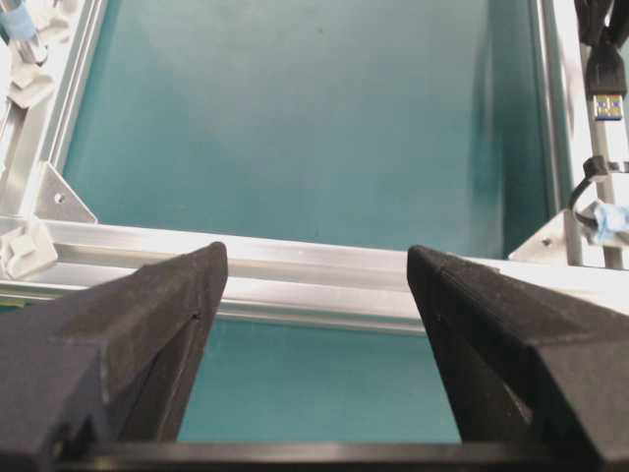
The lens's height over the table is 0.276 m.
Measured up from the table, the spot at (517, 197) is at 0.000 m.
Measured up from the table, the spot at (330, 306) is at 0.028 m.
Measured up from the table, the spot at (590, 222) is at 0.038 m.
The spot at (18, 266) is 0.032 m above the table.
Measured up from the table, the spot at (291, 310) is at 0.023 m.
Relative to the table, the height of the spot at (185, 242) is 0.029 m.
